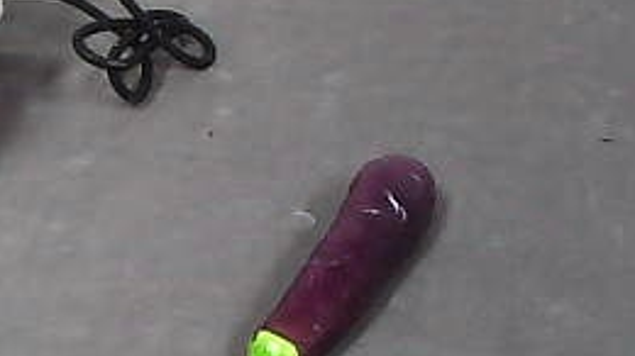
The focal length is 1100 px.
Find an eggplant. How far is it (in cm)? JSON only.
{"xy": [379, 225], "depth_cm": 52.0}
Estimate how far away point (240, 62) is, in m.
0.72
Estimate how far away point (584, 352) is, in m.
0.50
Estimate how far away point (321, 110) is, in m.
0.67
